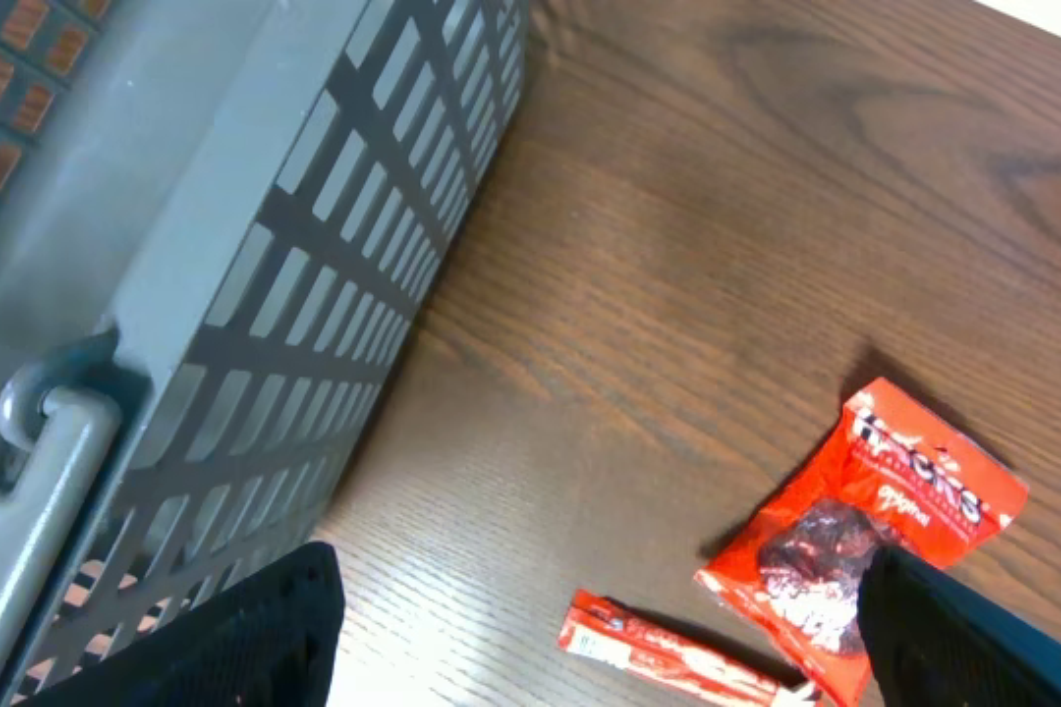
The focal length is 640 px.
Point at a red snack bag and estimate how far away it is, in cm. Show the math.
Location: (898, 482)
Edges: (774, 640), (953, 431)
Size in the image = √((953 - 774)² + (640 - 431)²) = 275 px
Physical size ≈ 15.3 cm
Distance from the camera = focal length · physical size / size in the image = 640 · 15.3 / 275 = 35.6 cm
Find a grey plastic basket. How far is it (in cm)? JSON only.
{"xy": [226, 217], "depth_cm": 11.9}
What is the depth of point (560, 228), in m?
0.392
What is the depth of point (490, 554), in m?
0.369
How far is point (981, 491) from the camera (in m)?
0.355
